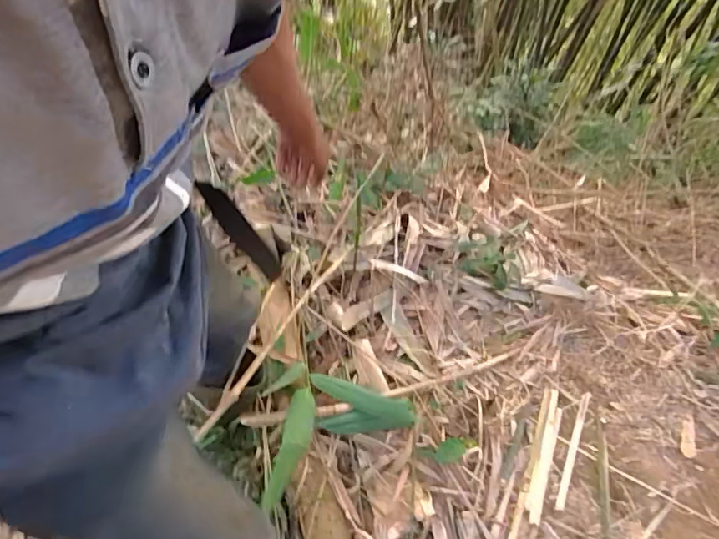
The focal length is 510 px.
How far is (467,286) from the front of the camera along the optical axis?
4.391ft

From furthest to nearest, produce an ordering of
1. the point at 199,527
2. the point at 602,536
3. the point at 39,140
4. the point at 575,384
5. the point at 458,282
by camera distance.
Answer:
1. the point at 458,282
2. the point at 575,384
3. the point at 602,536
4. the point at 199,527
5. the point at 39,140

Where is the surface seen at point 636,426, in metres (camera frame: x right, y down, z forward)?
(0.626, 0.355, 1.099)

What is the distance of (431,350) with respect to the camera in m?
1.181

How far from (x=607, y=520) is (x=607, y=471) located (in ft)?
0.335

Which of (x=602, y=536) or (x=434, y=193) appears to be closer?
(x=602, y=536)

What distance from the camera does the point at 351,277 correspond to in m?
1.275

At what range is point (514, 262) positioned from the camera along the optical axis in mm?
1415

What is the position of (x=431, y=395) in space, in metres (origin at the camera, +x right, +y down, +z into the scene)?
(0.153, 0.266, 1.059)

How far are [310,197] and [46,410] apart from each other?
3.438 ft

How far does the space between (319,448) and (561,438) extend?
0.528 meters

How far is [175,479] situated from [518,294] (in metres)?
1.054

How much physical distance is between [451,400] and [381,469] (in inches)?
8.72

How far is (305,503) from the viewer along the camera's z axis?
3.021ft

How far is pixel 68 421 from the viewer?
347 millimetres

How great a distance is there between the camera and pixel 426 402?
3.430 feet

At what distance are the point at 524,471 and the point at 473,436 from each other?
0.131 metres

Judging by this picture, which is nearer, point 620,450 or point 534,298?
point 620,450

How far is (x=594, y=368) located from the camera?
4.017 ft

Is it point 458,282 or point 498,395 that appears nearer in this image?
point 498,395

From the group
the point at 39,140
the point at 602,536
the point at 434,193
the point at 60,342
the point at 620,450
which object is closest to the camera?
the point at 39,140

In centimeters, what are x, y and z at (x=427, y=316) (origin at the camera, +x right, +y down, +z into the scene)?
(17.3, 11.7, 125.3)

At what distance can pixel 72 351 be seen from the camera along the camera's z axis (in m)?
0.351
